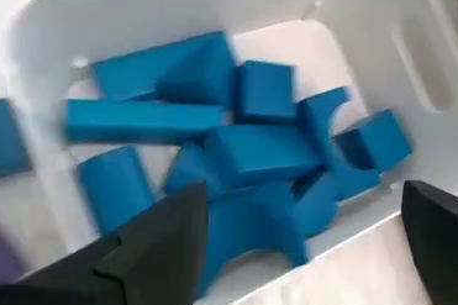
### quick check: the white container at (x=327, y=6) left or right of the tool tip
Right

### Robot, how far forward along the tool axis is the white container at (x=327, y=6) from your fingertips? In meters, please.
0.178 m

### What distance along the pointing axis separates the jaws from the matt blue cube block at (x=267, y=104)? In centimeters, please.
11.3 cm

